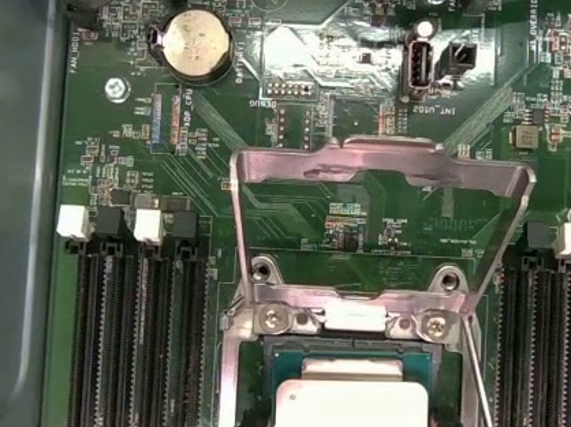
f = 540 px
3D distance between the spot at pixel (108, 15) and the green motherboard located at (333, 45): 0.069 metres
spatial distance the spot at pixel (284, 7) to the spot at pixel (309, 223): 0.066 metres
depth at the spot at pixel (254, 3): 0.165 metres
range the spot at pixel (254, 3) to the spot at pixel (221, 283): 0.085 metres
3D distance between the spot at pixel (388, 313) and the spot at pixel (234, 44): 0.091 metres
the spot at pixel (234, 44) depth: 0.163 metres
